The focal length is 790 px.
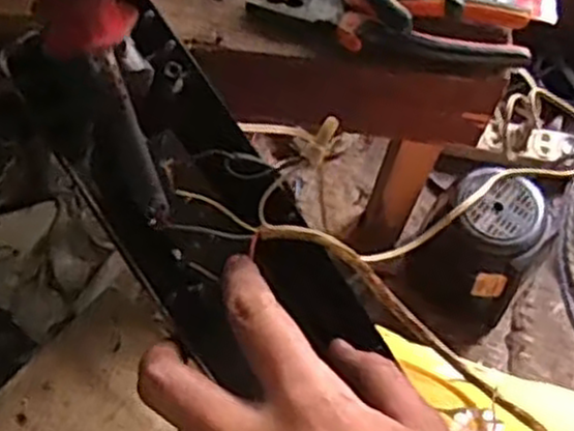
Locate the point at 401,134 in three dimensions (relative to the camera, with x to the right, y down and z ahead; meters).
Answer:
(0.090, -0.064, 0.621)

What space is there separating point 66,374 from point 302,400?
0.38 metres

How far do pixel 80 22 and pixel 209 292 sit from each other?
0.13 m

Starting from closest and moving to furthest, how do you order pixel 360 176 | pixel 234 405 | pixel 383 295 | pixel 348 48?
1. pixel 234 405
2. pixel 383 295
3. pixel 348 48
4. pixel 360 176

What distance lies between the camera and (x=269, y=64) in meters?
0.55

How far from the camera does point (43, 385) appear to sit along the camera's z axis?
589 millimetres

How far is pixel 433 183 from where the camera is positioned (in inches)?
34.68

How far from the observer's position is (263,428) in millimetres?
263

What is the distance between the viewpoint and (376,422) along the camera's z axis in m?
0.27

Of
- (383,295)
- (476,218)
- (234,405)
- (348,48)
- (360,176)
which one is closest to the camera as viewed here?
(234,405)

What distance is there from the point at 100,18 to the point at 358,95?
363 millimetres

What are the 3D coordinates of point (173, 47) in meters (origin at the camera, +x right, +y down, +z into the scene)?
(-0.050, -0.073, 0.341)

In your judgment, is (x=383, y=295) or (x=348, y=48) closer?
(x=383, y=295)

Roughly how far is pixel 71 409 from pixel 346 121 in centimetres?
30.2

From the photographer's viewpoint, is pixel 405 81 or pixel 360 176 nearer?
pixel 405 81

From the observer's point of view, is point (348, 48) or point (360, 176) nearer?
point (348, 48)

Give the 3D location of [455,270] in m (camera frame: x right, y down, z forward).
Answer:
(0.171, 0.056, 0.804)

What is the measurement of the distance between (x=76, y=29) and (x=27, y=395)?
1.368 feet

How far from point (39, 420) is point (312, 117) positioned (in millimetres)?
307

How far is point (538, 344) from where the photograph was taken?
80.1cm

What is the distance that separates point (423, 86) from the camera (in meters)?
0.56

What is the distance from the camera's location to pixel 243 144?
0.34 m

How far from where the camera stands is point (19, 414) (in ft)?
1.89
